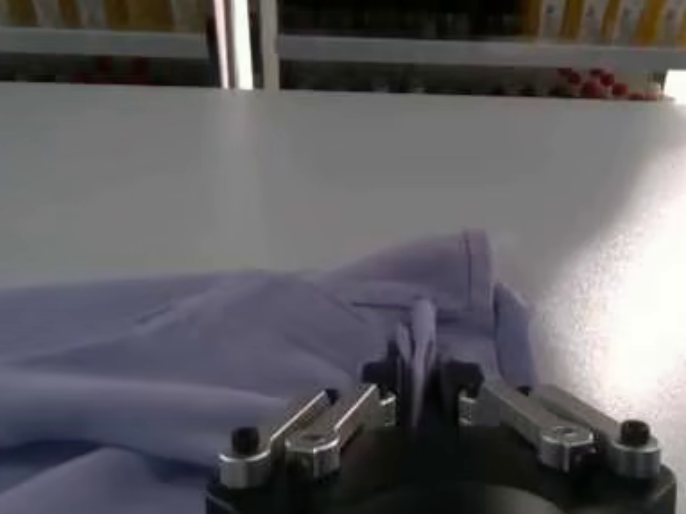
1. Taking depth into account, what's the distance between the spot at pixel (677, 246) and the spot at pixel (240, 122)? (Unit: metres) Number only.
0.316
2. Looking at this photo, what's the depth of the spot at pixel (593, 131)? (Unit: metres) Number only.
0.464
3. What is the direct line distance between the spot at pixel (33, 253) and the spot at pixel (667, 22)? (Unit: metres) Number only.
1.083
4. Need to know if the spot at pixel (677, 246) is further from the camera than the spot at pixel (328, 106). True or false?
False.
